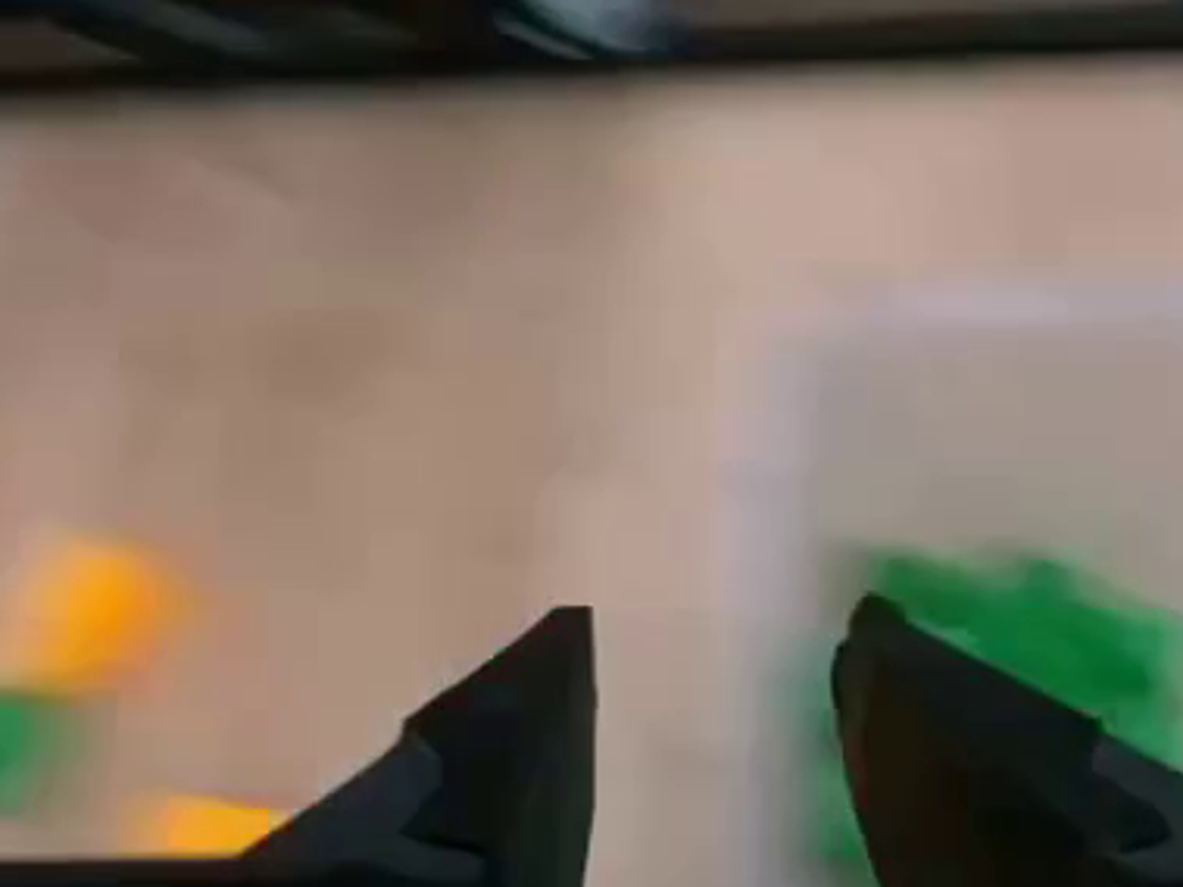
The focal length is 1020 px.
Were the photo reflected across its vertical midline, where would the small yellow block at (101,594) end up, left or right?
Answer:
Right.
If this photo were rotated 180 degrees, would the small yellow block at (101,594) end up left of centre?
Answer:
No.
